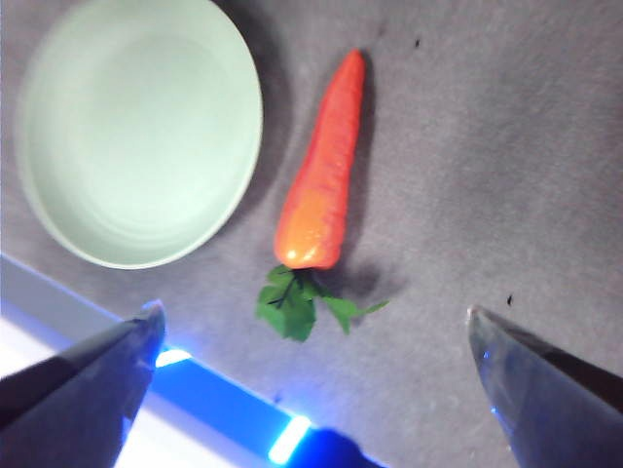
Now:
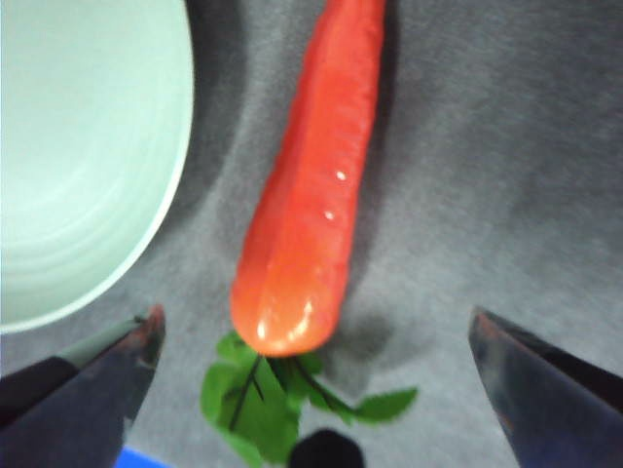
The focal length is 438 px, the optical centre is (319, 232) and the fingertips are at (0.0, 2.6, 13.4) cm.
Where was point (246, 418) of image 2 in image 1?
[281, 314]
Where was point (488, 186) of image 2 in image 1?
[433, 175]
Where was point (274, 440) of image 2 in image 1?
[297, 329]
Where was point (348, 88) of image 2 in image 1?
[340, 117]
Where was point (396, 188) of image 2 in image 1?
[378, 180]
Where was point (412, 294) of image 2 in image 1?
[391, 248]
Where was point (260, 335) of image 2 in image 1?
[289, 257]
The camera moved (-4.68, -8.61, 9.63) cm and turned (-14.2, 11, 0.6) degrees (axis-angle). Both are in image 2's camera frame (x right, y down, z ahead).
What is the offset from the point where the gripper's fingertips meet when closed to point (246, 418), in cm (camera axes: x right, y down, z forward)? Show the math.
In image 1: (281, 314)
Lens distortion: small
With the camera's turn undone = (281, 314) rotated by (14.2, -11, -0.6) degrees = (195, 206)
Parallax in y = 206 − 418 = -212 px
Pixels from centre = 206 − 232 = -26 px
Depth = (focal length × move down − pixels from centre × move ahead) ÷ parallax = (438 × (-8.61) − (-26) × 9.63) ÷ (-212) = (-3771.18 − (-250.38)) ÷ (-212) = -3520.8 ÷ (-212) = 16.6 cm
Right of the camera = (x − centre x) × depth ÷ focal length = (246 − 319) × 16.6 ÷ 438 = -2.8 cm
Down from the camera = (y − centre y) × depth ÷ focal length = (418 − 232) × 16.6 ÷ 438 = 7.0 cm
From the fingertips = (right, down, depth) − fingertips = (-2.8, 7.0, 16.6) − (0.0, 2.6, 13.4) = (-2.8, 4.4, 3.2) cm
Between the fingers? no
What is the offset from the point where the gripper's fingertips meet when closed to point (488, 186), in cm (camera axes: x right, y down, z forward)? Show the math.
In image 1: (433, 175)
Lens distortion: small
With the camera's turn undone = (433, 175) rotated by (14.2, -11, -0.6) degrees = (349, 61)
Parallax in x = 349 − 488 = -139 px
Pixels from centre = 349 − 319 = 30 px
Depth = (focal length × move right − pixels from centre × move ahead) ÷ parallax = (438 × (-4.68) − 30 × 9.63) ÷ (-139) = (-2049.84 − 288.9) ÷ (-139) = -2338.74 ÷ (-139) = 16.8 cm
Right of the camera = (x − centre x) × depth ÷ focal length = (488 − 319) × 16.8 ÷ 438 = 6.5 cm
Down from the camera = (y − centre y) × depth ÷ focal length = (186 − 232) × 16.8 ÷ 438 = -1.8 cm
From the fingertips = (right, down, depth) − fingertips = (6.5, -1.8, 16.8) − (0.0, 2.6, 13.4) = (6.5, -4.4, 3.4) cm
Between the fingers? no
